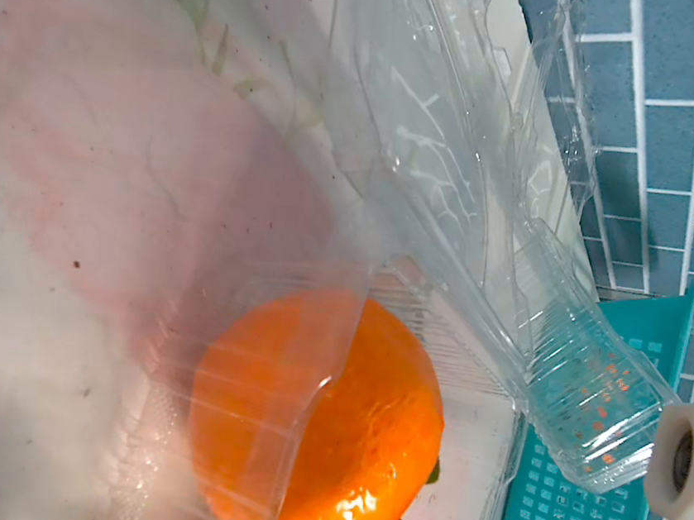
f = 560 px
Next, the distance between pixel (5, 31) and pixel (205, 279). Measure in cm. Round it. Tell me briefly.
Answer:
The distance separating pixel (5, 31) and pixel (205, 279) is roughly 7 centimetres.
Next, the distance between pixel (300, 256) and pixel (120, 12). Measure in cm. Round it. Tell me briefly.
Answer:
The distance separating pixel (300, 256) and pixel (120, 12) is roughly 8 centimetres.
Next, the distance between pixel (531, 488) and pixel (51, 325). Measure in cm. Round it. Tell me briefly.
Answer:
The distance separating pixel (531, 488) and pixel (51, 325) is roughly 43 centimetres.
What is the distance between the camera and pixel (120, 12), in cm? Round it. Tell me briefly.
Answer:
The estimated depth of pixel (120, 12) from the camera is 12 centimetres.
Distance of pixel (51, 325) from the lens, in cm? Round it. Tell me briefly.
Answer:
Measured from the camera, pixel (51, 325) is 12 centimetres away.
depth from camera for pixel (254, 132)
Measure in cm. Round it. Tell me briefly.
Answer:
Pixel (254, 132) sits 16 centimetres from the camera.
